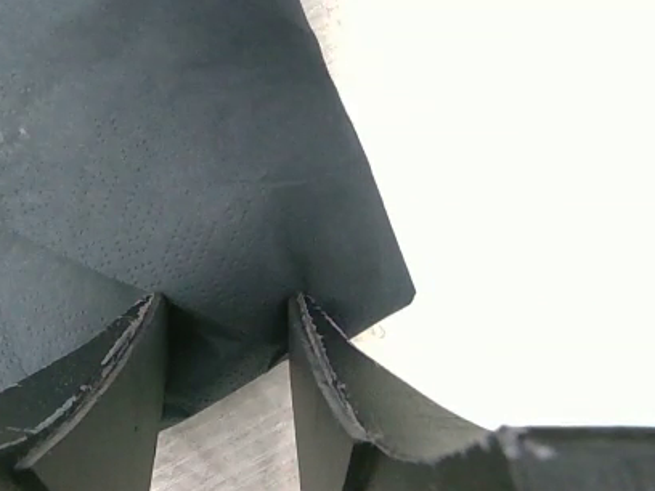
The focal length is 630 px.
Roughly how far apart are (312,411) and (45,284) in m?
0.08

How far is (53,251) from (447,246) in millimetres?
98

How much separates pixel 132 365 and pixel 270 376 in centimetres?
6.0

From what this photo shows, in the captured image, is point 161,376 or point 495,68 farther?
point 495,68

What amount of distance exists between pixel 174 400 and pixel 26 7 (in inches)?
3.99

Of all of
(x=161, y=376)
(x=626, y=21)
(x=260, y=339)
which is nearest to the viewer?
(x=161, y=376)

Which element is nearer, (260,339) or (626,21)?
(260,339)

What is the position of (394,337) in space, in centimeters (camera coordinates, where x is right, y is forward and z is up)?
(1.6, 16.3, -2.3)

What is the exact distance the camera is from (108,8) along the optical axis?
14.5 cm

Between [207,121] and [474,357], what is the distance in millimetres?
90

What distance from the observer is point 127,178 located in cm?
14.7

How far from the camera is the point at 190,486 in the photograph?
153mm

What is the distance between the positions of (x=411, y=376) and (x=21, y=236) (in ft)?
0.34

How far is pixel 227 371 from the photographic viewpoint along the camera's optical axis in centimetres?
15.2

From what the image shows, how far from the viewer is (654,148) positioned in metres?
0.18

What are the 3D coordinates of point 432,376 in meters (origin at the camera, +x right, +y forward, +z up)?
(0.026, 0.165, -0.033)

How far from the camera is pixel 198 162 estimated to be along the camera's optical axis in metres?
0.15

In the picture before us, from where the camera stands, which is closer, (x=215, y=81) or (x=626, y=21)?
(x=215, y=81)

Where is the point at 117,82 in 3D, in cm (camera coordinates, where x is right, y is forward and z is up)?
(-5.0, 14.7, 3.9)

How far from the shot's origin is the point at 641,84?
0.18 meters

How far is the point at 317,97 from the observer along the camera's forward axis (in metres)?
0.16

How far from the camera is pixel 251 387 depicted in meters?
0.16

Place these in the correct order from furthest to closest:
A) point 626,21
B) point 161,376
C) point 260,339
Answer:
point 626,21 > point 260,339 > point 161,376
